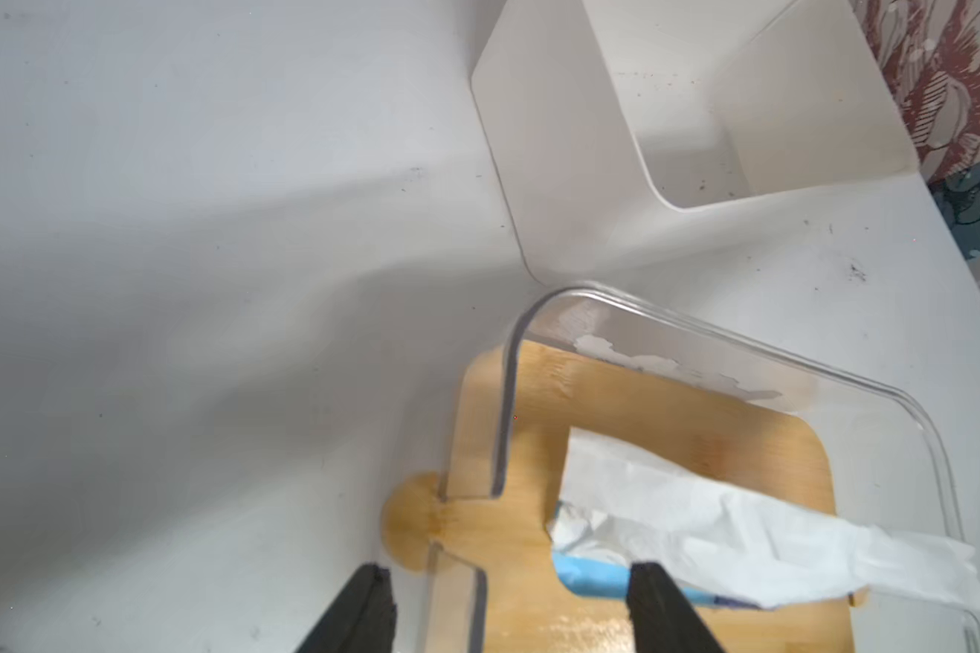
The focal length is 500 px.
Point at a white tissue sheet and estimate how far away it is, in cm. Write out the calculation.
Position in the image: (739, 544)
Endpoints: (759, 605), (786, 502)
Span in pixels = √((786 - 759)² + (605 - 502)²) = 106 px
Actual span ≈ 2.6 cm
Distance from the camera = focal length · actual span / span in pixels = 500 · 2.6 / 106 = 12.3 cm
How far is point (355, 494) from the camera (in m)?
0.192
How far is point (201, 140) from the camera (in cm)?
20.2
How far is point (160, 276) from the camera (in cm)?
18.3
